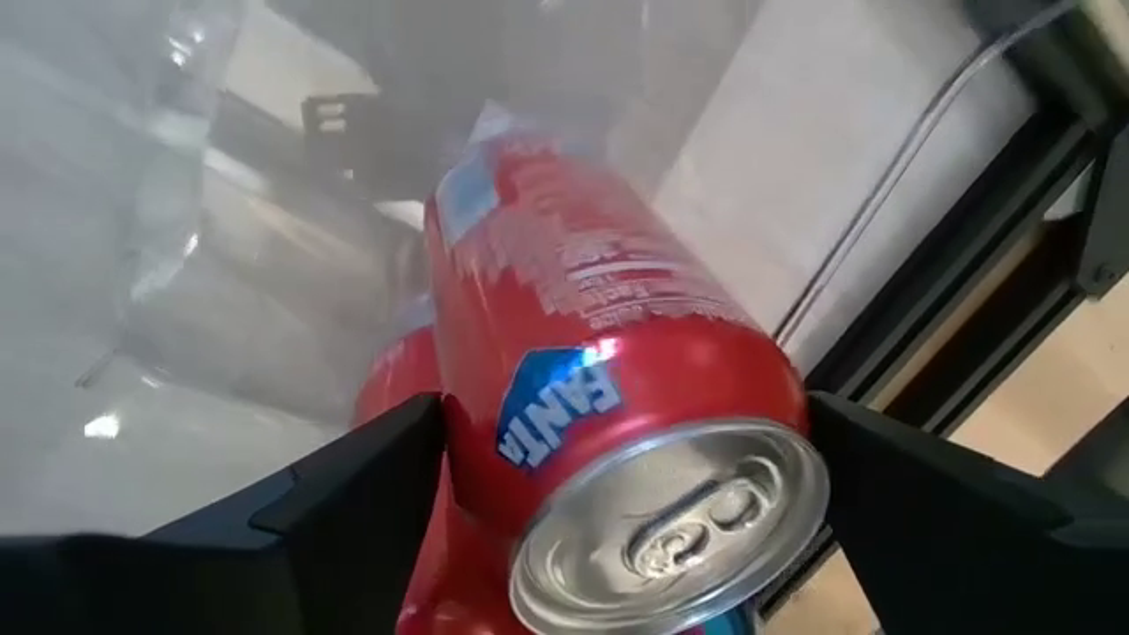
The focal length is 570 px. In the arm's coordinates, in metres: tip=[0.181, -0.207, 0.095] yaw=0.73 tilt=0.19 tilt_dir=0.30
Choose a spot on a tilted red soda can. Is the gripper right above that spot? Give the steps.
Tilted red soda can: pixel (600, 355)
Where the gripper would land: (630, 414)
Error right in the picture ≈ -0.010 m
Error up in the picture ≈ 0.023 m
Picture right, in the arm's axes = (cos(yaw), sin(yaw)) = (cos(0.73), sin(0.73)) = (0.745, 0.667)
Picture up, in the arm's axes = (-sin(yaw), cos(yaw)) = (-0.667, 0.745)
Move = error right × picture right + error up × picture up = -0.010 × (0.745, 0.667) + 0.023 × (-0.667, 0.745) = (-0.023, 0.010) m
Goal = tip + move = (0.181, -0.207) + (-0.023, 0.010) = (0.158, -0.197) m
Distance to move = √((-0.023)² + 0.010²) = 0.025 m
Lined up (within 0.02 m)? 0.025 ≥ 0.02, so no
